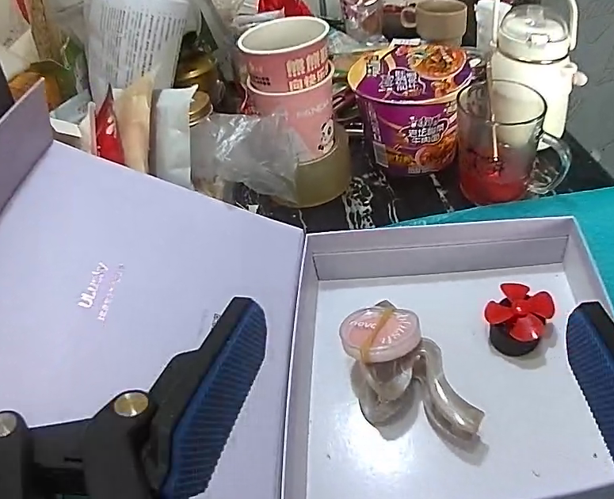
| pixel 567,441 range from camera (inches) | 11.0 |
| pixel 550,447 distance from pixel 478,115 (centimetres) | 32.5 |
